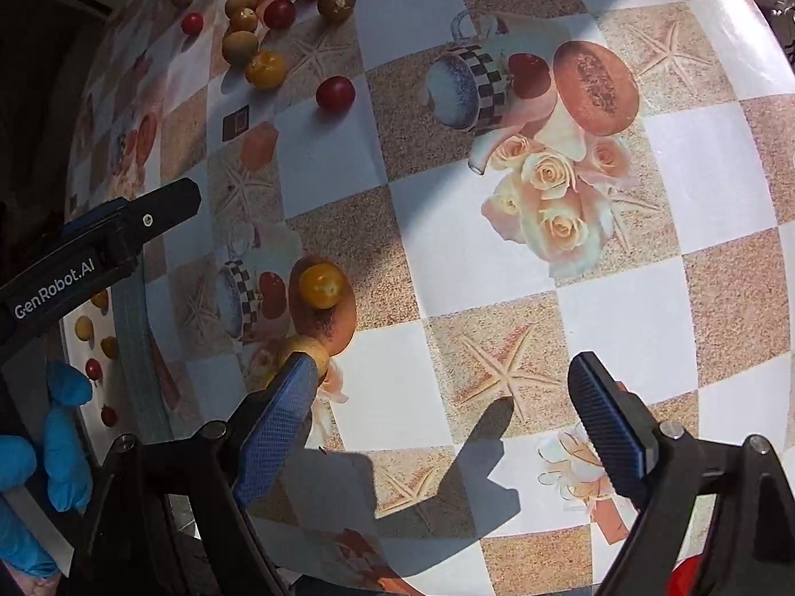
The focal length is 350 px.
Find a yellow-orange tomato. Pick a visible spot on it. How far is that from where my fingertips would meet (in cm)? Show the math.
Where the fingertips would meet: pixel (444, 359), depth ≈ 12.9 cm
Yellow-orange tomato: pixel (323, 283), depth ≈ 15.7 cm
Forward = object depth − fingertip depth = 15.7 − 12.9 = 2.8 cm
Right of the fingertips ≈ -5.5 cm
Down from the fingertips ≈ -2.7 cm
Straight-line distance = √(forward² + right² + down²) = √(2.8² + (-5.5)² + (-2.7)²) = 6.7 cm
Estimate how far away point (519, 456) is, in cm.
15.1
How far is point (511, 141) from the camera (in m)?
0.15
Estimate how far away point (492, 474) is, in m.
0.15
